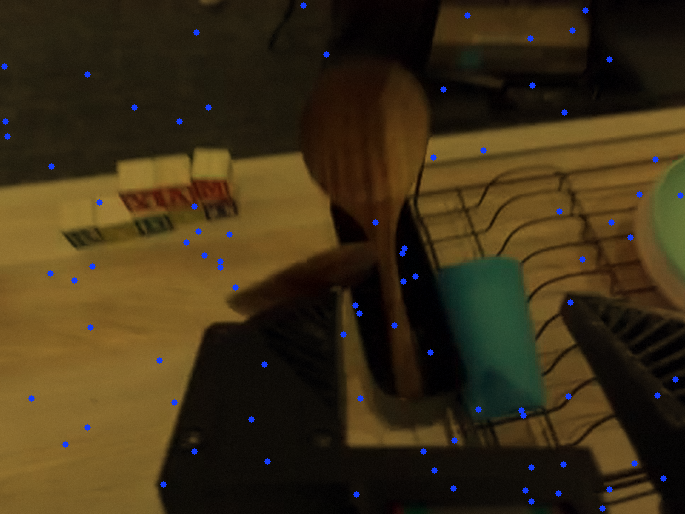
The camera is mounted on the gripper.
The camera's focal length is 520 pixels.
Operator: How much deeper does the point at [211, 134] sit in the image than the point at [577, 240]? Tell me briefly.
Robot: Estimated 1180 mm.
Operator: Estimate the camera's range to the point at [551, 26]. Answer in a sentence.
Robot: It's about 1783 mm away.
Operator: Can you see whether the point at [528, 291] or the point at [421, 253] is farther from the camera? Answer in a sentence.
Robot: The point at [528, 291] is more distant.
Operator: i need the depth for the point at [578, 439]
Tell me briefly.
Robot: About 399 mm.
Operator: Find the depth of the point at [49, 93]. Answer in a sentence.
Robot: It's about 1716 mm away.
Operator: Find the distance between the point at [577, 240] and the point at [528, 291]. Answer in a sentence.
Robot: I'd say 75 mm.
